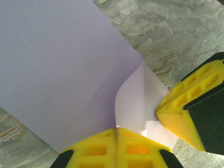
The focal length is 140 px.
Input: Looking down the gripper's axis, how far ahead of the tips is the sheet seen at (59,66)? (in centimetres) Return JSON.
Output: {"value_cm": 2.3}
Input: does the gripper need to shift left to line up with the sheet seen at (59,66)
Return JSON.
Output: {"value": true}
